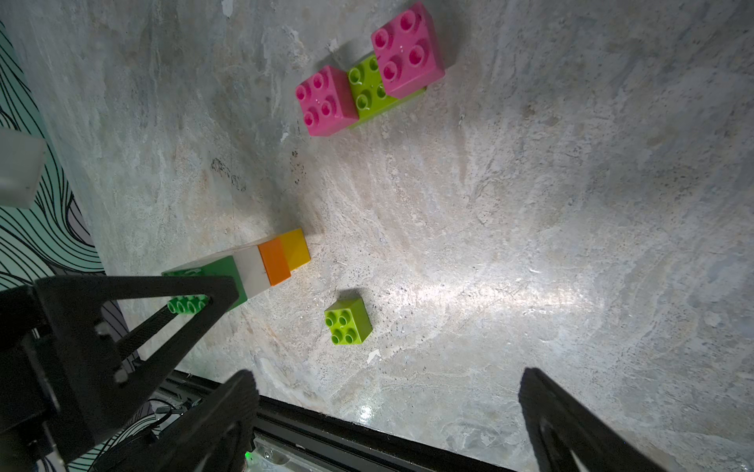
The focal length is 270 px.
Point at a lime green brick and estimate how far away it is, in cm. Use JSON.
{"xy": [346, 318], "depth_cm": 22.4}
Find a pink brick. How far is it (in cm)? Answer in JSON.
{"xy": [407, 50], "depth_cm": 14.3}
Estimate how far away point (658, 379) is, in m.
0.153
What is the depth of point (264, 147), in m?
0.249
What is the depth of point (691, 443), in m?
0.153
